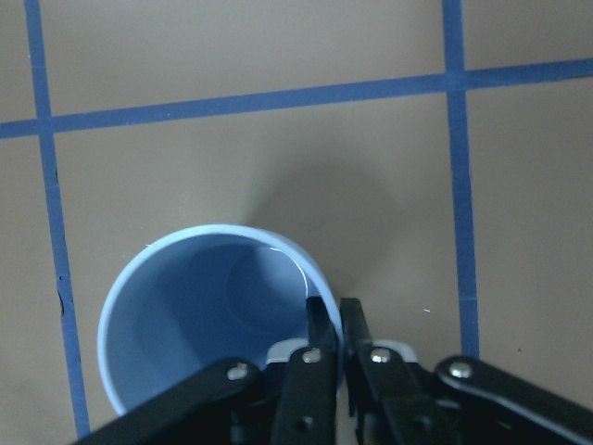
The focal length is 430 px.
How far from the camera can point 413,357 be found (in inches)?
4.67

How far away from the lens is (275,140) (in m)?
0.240

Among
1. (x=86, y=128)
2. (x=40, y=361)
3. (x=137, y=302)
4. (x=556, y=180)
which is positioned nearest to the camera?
(x=137, y=302)

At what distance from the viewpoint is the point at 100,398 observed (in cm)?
27.1

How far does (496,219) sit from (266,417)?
0.186 m

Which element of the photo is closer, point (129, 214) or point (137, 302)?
point (137, 302)

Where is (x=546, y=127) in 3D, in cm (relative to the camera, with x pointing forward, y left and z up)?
(22.1, -12.4, 4.8)

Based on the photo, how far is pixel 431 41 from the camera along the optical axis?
0.734 feet

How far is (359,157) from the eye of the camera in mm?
235

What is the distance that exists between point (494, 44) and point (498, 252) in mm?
107

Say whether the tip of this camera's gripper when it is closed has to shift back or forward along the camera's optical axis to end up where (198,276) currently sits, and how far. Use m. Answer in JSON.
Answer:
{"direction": "forward", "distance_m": 0.053}

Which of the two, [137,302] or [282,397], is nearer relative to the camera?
[282,397]

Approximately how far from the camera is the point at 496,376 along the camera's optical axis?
0.103m

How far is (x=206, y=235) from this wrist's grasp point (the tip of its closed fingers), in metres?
0.061

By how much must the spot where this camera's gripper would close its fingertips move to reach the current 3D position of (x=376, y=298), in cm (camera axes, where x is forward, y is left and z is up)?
(8.2, -2.9, -0.4)

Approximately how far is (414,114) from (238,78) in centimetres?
9.7

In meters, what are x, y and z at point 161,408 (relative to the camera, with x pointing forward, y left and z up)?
(0.094, 0.031, -0.041)

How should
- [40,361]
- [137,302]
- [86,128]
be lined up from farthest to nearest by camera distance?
[40,361], [86,128], [137,302]

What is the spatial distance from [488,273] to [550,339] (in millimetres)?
48

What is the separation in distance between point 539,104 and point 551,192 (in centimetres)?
4.5

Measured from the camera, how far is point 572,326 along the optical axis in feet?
0.750

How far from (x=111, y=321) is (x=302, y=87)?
15.0 centimetres

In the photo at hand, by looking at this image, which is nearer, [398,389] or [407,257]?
[398,389]

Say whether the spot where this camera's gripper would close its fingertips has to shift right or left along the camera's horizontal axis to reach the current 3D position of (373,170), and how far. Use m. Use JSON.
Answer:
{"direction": "right", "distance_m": 0.026}

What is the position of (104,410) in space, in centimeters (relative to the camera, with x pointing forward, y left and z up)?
(27.1, 12.5, -11.9)

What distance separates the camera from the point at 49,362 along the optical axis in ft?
0.896

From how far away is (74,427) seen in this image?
0.275m
